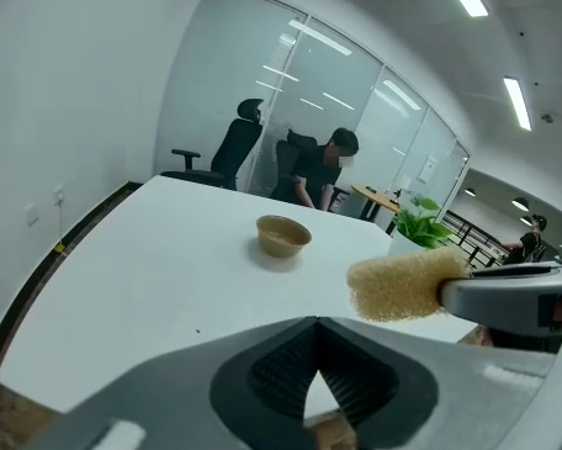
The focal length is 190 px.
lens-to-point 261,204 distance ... 59cm
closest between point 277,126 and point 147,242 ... Point 147,242
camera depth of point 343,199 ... 239cm
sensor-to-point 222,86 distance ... 163cm
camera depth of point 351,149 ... 123cm
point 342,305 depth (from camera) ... 30cm
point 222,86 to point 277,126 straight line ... 71cm
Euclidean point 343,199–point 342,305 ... 227cm
